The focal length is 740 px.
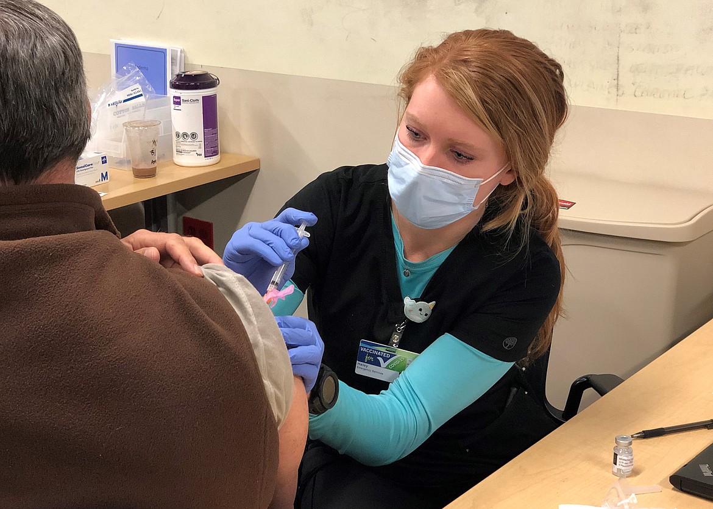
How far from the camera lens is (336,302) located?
1438 mm

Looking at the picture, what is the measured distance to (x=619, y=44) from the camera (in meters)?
1.82

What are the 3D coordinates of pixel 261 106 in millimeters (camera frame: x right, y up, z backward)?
(-318, 494, -2477)

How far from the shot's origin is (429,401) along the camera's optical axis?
1239 mm

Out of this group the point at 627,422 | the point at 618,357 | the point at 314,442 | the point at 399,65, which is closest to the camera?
the point at 627,422

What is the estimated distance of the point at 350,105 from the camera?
2295 millimetres

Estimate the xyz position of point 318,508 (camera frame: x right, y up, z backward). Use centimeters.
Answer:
(-7, -45, -132)

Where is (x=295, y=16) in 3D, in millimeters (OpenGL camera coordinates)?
(-190, 748, -2328)

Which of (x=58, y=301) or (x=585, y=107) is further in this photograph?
(x=585, y=107)

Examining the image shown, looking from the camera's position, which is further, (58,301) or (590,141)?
(590,141)

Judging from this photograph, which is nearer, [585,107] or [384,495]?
[384,495]

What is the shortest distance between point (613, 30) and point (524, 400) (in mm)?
962

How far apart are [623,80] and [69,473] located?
1.63 meters

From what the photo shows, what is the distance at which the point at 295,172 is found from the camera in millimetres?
2473

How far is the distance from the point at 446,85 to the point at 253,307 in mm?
645

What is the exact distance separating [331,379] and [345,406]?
78 mm

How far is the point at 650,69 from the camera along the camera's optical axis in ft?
5.89

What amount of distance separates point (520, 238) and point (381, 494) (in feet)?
1.73

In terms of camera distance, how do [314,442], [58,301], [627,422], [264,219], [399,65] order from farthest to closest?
[264,219], [399,65], [314,442], [627,422], [58,301]

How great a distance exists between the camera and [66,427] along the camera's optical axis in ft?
1.96

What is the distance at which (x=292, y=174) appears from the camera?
97.7 inches

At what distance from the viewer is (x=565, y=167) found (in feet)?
6.46

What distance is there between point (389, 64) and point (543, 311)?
1.11 meters
